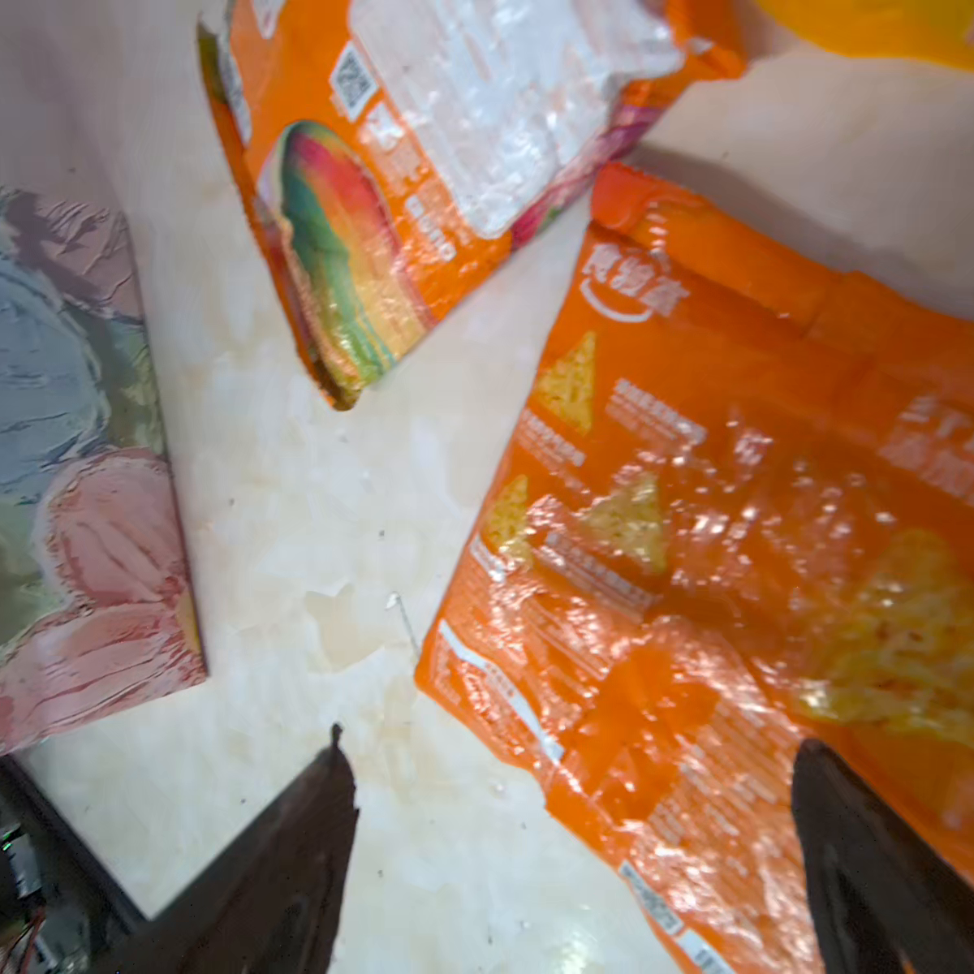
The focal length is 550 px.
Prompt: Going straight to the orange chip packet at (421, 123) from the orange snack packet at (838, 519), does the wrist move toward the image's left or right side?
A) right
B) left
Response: B) left

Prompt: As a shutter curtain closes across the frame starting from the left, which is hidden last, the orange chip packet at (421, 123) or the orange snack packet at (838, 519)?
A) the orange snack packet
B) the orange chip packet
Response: A) the orange snack packet

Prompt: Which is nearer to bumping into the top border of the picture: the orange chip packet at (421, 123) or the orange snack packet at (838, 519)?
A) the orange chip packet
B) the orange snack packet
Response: A) the orange chip packet

